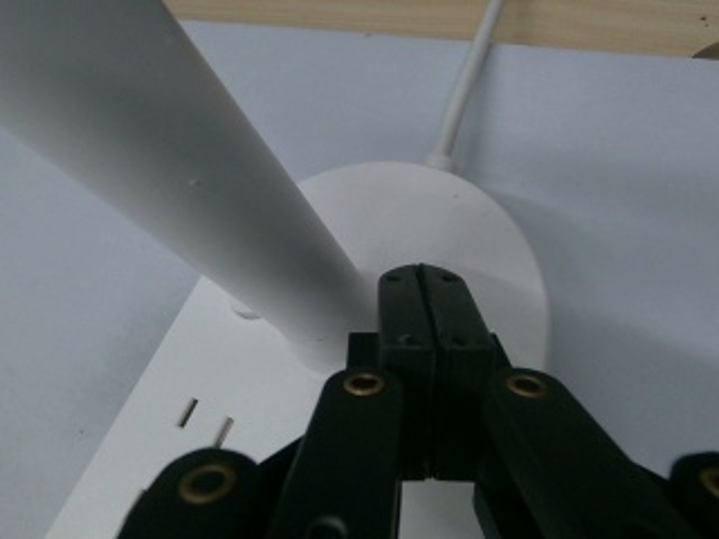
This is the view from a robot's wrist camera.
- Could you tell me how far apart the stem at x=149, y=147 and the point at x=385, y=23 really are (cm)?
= 22.7
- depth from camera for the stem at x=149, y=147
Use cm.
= 5.6
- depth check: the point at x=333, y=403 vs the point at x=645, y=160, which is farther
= point at x=645, y=160
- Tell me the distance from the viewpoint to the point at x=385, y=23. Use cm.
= 25.0
